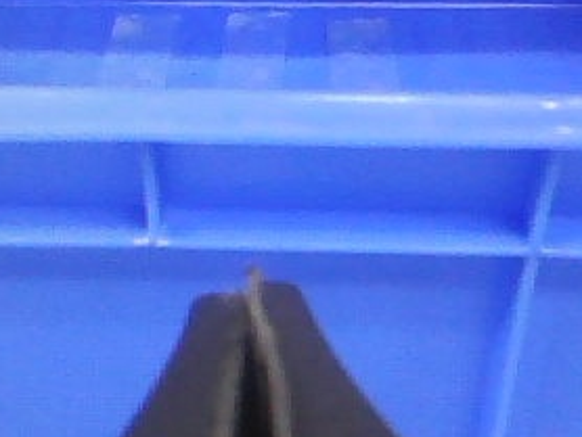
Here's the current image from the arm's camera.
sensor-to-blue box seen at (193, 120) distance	16.8cm
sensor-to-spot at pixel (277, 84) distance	46.1cm
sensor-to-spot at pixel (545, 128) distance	16.7cm
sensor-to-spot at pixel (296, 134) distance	16.7cm
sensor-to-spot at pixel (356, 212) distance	18.7cm
